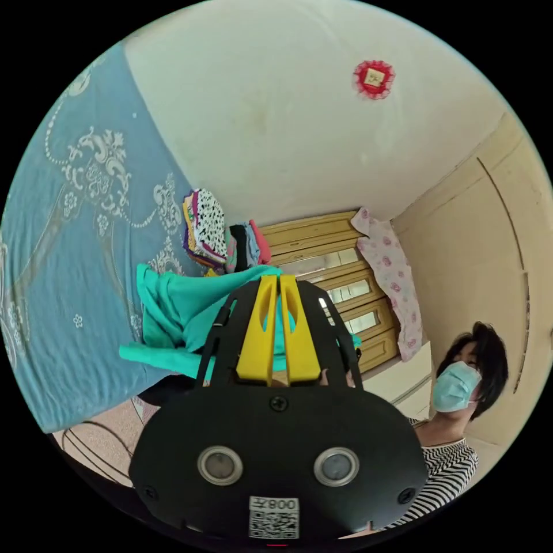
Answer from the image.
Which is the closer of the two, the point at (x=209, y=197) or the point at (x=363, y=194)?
the point at (x=209, y=197)
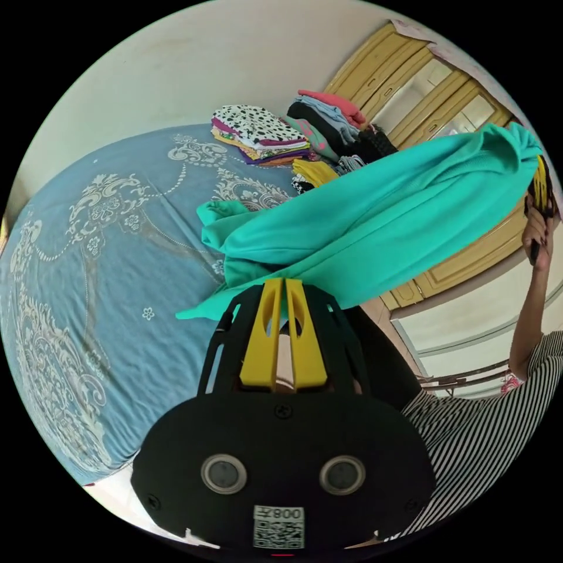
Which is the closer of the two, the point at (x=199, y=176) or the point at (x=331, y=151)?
the point at (x=199, y=176)
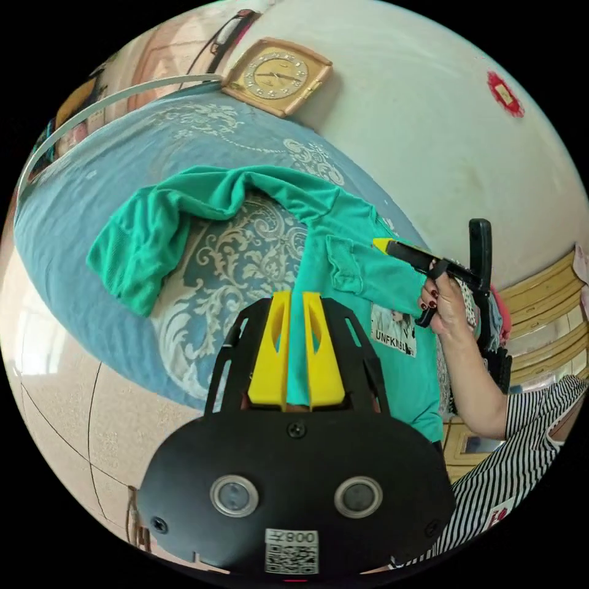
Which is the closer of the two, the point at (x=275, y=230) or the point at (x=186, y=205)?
the point at (x=186, y=205)
